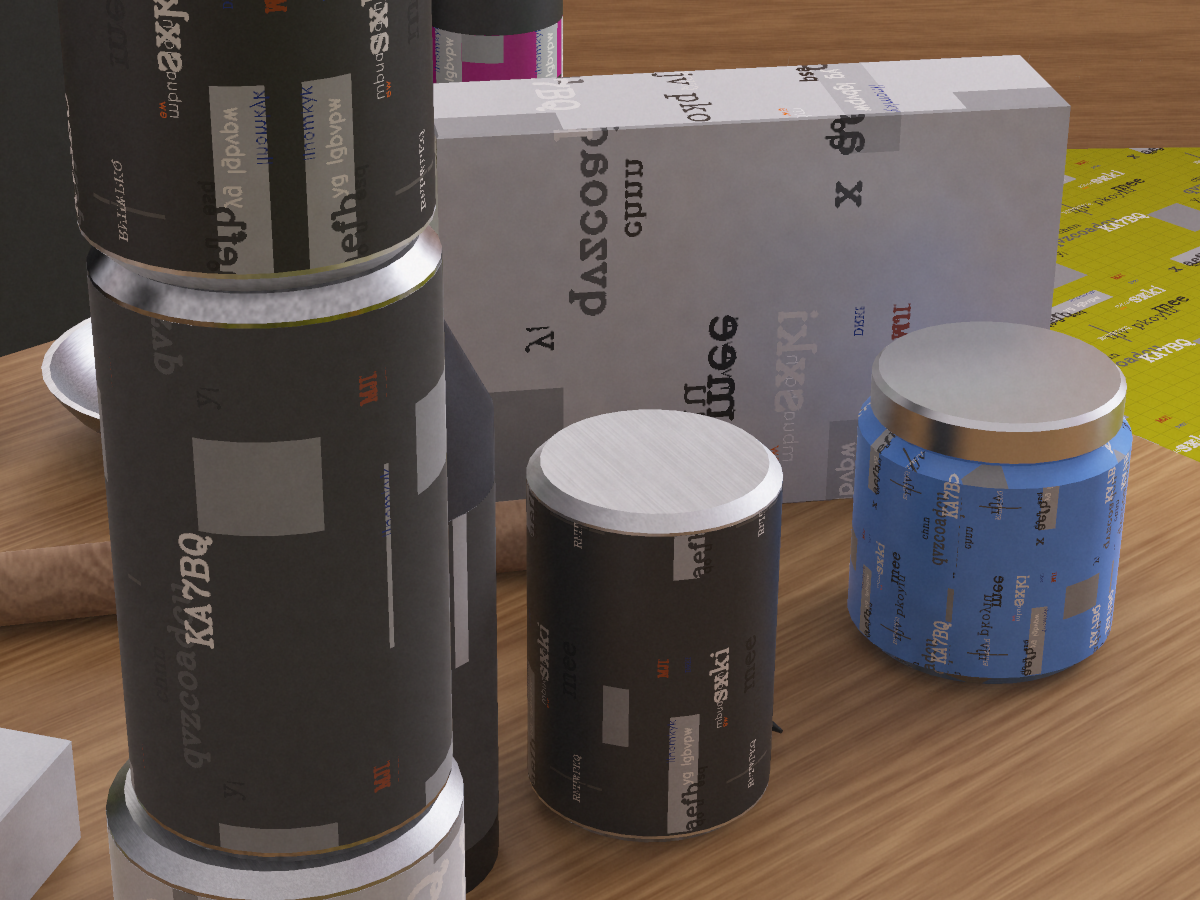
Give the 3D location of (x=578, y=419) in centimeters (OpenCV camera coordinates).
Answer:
(-0.8, -1.1, 93.0)

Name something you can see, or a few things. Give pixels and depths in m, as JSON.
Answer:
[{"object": "can", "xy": [280, 551], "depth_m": 0.480}, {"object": "jar", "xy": [989, 501], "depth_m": 0.814}]

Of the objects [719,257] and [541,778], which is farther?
[719,257]

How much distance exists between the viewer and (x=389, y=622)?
497mm

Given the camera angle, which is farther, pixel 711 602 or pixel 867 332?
pixel 867 332

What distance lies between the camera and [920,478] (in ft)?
2.693

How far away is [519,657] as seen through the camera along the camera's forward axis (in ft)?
2.832

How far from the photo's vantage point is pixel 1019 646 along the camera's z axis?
838 millimetres

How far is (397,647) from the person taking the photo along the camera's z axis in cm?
50.1

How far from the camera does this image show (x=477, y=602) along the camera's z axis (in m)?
0.710

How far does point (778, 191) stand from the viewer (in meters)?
0.904

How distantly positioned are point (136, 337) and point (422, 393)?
5.4 cm

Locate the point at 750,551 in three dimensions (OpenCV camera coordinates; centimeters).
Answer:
(4.2, 2.9, 73.4)

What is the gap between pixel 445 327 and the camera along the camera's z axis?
2.269 feet

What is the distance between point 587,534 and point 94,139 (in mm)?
293

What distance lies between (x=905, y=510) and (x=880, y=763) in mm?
81

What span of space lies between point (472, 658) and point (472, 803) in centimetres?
4.7

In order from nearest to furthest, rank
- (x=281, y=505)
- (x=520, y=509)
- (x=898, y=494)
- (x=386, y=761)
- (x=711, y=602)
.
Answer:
(x=281, y=505) < (x=386, y=761) < (x=711, y=602) < (x=898, y=494) < (x=520, y=509)
